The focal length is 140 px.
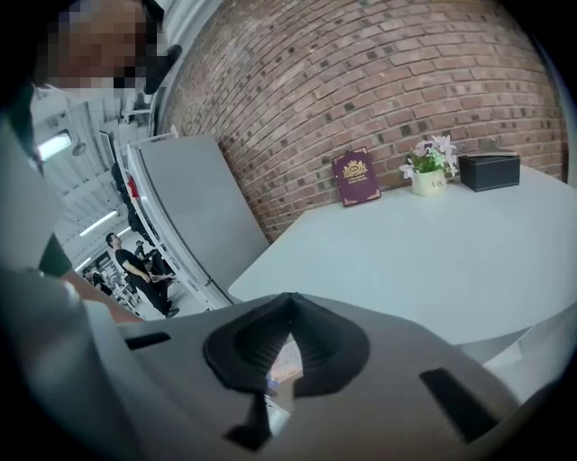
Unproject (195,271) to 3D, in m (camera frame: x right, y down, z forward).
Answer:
(-0.486, 0.235, 0.593)

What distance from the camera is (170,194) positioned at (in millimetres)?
544

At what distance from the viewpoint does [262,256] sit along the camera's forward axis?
1.689 ft

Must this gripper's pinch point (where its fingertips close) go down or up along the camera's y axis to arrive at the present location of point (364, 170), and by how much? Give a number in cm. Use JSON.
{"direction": "up", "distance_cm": 27.1}

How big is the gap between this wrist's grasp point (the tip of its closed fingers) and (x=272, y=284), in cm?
25.5

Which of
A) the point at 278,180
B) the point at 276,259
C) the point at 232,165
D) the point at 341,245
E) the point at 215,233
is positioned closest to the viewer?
the point at 341,245

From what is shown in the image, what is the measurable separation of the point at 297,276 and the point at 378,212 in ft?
1.098

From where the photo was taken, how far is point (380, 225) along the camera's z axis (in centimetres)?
34.6

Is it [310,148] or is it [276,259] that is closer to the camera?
[276,259]

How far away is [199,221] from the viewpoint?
0.655m

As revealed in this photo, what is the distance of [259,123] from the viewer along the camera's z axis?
655 mm

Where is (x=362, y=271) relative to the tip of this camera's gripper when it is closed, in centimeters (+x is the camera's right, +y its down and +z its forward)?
(15.3, 3.9, 14.0)

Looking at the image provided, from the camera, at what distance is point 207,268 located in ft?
2.131

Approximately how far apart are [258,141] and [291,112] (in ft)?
0.867

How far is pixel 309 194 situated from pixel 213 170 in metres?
0.614

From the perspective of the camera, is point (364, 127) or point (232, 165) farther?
point (232, 165)

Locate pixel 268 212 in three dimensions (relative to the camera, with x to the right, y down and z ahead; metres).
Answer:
(-0.159, -0.099, 0.968)

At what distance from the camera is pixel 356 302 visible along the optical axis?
0.642 ft

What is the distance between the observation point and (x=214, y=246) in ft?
2.300

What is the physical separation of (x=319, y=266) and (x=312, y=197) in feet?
1.618

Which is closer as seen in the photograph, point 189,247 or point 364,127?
point 364,127

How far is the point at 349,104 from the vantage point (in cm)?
42.5

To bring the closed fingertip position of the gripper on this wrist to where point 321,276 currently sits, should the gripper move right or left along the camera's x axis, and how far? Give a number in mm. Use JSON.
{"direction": "right", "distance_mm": 77}

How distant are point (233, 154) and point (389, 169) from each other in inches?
37.12

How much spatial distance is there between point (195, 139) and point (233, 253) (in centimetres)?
76.4

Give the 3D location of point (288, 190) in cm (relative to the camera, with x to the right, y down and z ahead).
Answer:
(-0.7, -21.2, 79.5)

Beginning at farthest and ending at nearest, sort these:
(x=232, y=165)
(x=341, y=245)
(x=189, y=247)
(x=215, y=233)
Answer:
(x=232, y=165), (x=215, y=233), (x=189, y=247), (x=341, y=245)
